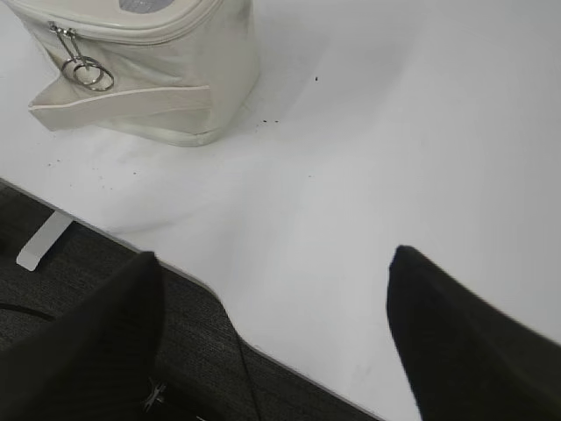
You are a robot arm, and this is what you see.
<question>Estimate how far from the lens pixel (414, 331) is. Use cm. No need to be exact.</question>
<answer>10 cm</answer>
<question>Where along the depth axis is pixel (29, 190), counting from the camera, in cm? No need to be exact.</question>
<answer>38 cm</answer>
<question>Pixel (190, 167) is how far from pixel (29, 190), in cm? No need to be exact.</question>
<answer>14 cm</answer>
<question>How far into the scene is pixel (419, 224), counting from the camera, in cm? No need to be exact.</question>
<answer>36 cm</answer>
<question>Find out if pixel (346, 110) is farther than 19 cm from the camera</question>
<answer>Yes</answer>
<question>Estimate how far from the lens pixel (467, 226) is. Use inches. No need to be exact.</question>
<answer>14 in</answer>
